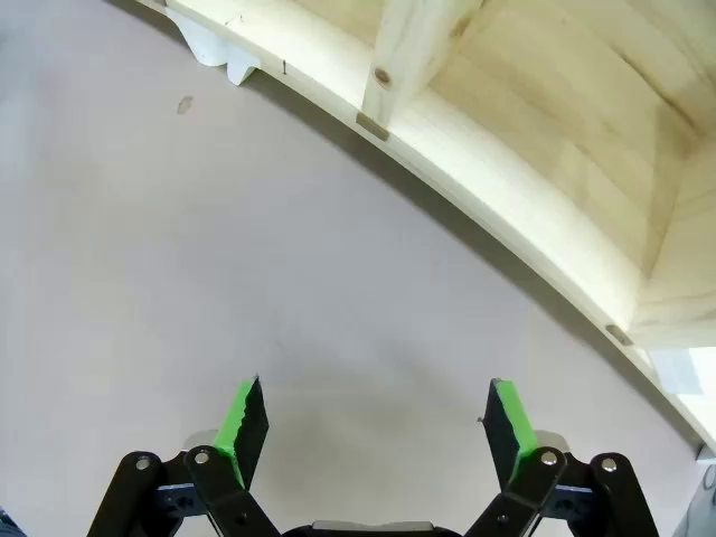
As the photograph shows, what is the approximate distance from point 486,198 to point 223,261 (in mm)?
165

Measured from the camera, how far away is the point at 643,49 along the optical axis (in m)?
0.205

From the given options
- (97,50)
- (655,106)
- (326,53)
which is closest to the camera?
(326,53)

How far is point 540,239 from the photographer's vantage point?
8.02 inches

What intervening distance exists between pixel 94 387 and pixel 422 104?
0.899 ft

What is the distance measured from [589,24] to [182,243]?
0.331 m

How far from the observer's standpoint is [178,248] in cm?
25.0

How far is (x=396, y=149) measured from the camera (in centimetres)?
21.7

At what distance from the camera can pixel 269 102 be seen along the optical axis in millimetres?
272

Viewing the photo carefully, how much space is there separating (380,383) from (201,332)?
118mm

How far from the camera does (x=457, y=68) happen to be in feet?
0.704

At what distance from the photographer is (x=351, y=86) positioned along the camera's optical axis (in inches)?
8.01

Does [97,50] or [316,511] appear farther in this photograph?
[97,50]

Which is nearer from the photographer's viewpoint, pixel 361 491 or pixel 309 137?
pixel 361 491

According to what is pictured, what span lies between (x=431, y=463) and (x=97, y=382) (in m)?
0.231

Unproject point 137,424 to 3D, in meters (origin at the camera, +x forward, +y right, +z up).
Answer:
(0.228, -0.146, -0.097)

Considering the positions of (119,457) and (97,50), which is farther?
(97,50)

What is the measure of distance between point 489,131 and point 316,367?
175mm

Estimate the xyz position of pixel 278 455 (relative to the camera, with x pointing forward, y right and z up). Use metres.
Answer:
(0.237, -0.051, -0.112)

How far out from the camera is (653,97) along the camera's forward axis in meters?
0.229

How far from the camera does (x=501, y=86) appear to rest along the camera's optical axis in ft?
0.710

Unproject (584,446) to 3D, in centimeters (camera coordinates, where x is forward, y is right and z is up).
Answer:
(25.9, 17.3, -12.9)

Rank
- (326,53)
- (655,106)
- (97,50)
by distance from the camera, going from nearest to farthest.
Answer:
(326,53), (655,106), (97,50)
